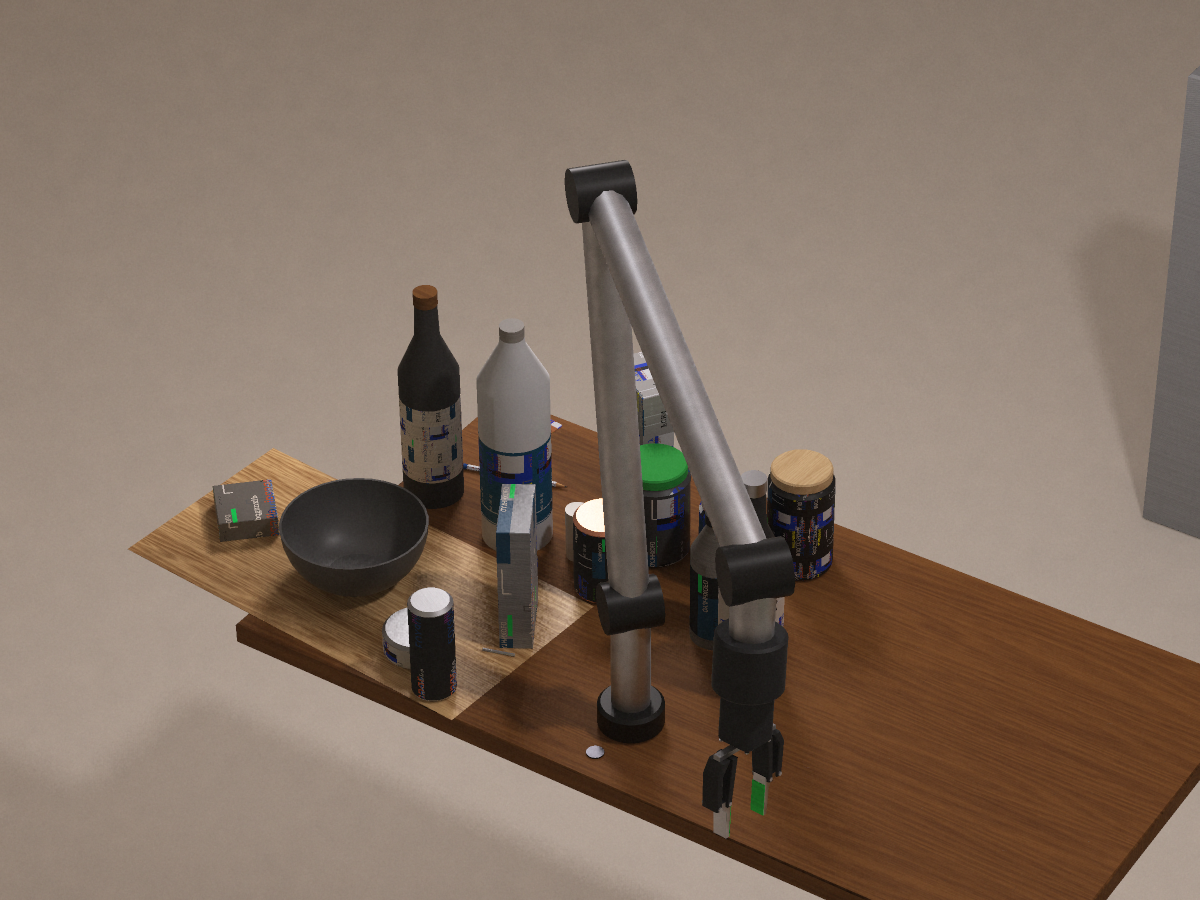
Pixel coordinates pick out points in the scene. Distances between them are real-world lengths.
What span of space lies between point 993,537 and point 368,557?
1.712 meters

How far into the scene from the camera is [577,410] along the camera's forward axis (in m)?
6.103

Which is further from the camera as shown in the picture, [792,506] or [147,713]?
[147,713]

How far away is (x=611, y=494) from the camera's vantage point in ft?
12.931

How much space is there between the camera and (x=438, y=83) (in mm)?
6983

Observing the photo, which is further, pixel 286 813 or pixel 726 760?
pixel 286 813

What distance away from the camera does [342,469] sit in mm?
5973

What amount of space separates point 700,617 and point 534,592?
20.0cm

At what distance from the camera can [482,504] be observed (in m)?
4.367

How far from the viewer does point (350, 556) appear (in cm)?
437.1

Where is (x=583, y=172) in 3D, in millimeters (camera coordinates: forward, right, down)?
(3794, -18, -295)

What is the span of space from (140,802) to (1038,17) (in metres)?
2.800

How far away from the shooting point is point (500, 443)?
4.280 meters

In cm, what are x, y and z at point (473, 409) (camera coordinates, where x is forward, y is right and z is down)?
(610.8, -21.6, -6.9)

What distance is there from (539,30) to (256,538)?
2914 millimetres

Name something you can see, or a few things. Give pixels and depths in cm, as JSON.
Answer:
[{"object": "box", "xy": [245, 510], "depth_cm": 440.6}, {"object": "jar", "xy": [803, 509], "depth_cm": 426.0}]

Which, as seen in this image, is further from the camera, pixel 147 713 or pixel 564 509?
pixel 147 713

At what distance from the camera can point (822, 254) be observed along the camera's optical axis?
6.484 meters
